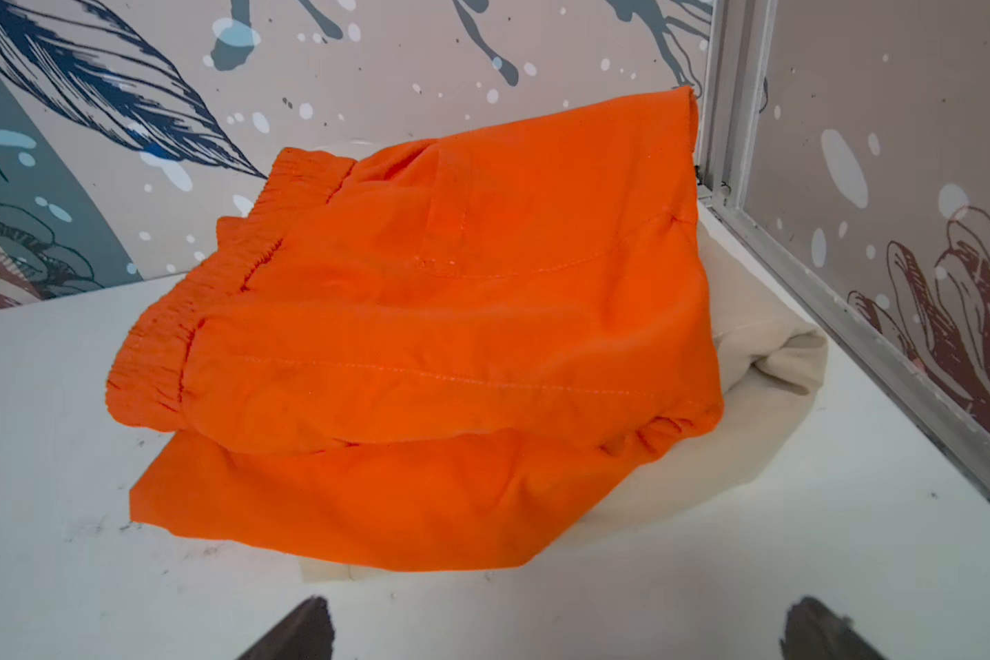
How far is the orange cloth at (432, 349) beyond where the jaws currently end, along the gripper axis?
~92 millimeters
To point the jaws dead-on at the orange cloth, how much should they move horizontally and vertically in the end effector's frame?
45 millimeters to the left, 12 millimeters up
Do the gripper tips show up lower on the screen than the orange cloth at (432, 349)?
yes
